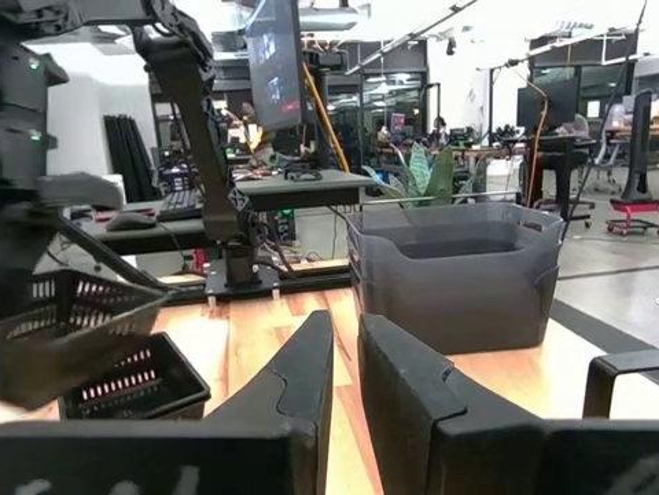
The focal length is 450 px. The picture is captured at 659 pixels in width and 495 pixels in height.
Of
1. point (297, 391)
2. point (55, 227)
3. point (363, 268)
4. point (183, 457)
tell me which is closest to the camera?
point (183, 457)

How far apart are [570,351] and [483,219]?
0.173 meters

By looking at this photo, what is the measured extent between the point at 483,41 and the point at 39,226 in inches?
211.49

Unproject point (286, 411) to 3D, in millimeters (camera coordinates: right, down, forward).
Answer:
(-6, 22, 60)

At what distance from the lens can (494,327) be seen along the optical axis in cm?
47.7

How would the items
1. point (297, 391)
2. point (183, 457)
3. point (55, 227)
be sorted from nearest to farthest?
point (183, 457) → point (297, 391) → point (55, 227)

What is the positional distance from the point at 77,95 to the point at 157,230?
389.0cm

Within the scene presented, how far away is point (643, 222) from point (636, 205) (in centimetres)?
25.0

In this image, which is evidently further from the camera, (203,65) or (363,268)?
(203,65)

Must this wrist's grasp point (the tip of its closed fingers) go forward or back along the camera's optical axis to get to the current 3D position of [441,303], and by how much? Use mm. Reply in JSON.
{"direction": "forward", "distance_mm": 339}

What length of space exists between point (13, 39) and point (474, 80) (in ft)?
17.343

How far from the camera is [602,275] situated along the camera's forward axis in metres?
3.115

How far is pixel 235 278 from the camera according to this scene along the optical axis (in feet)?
2.469

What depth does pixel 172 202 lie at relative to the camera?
1.239m

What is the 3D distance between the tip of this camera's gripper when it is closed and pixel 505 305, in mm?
399

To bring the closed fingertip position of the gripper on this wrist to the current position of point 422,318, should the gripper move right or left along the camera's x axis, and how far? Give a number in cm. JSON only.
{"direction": "right", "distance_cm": 8.8}

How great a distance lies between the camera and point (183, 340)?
1.951 feet

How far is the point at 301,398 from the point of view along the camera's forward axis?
6.4 cm

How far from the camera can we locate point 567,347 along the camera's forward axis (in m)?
0.494

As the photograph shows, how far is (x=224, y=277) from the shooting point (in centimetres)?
77.3

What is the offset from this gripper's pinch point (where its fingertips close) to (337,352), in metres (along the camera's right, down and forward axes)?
(0.004, 0.110, 0.441)

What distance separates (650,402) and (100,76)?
4.754 metres

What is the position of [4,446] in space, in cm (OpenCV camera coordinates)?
(-2.6, 1.6, 3.5)

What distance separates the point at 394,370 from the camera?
7.7cm

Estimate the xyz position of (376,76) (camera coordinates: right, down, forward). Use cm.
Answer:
(51.6, -188.4, 495.6)

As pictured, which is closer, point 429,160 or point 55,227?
point 55,227

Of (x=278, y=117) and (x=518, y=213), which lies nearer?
(x=518, y=213)
